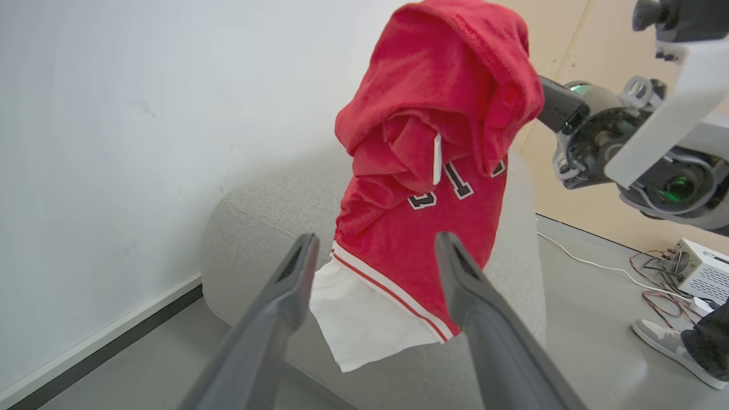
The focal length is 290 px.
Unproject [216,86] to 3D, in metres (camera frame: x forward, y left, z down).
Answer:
(0.540, 0.270, -0.216)

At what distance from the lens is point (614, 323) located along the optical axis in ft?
2.80

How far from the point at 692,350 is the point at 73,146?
144.2 cm

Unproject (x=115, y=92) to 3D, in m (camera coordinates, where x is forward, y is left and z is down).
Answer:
(0.402, 0.344, -0.156)

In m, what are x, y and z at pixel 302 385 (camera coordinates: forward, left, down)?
(0.539, 0.119, 0.346)

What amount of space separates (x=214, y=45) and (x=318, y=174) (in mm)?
282

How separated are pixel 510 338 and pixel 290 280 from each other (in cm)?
5.9

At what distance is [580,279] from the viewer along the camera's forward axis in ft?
3.42

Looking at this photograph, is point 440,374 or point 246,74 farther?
point 246,74

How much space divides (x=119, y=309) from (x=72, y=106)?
0.35 meters

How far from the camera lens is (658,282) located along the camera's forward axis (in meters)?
1.10

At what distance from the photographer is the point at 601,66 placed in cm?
110.0

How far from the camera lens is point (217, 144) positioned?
588mm

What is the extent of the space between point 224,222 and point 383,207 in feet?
1.13

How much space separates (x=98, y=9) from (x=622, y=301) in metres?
1.49

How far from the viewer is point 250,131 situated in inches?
25.78

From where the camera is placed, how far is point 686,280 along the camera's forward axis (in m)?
1.06

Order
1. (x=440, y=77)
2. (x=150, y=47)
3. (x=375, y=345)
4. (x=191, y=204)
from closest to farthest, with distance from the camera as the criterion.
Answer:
(x=440, y=77) → (x=375, y=345) → (x=150, y=47) → (x=191, y=204)

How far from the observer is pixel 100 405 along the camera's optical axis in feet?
1.46

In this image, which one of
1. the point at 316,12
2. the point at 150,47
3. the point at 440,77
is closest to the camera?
the point at 440,77

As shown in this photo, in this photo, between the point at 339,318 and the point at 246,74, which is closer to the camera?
the point at 339,318

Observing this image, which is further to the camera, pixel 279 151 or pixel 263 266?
pixel 279 151

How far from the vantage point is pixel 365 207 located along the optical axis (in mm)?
246
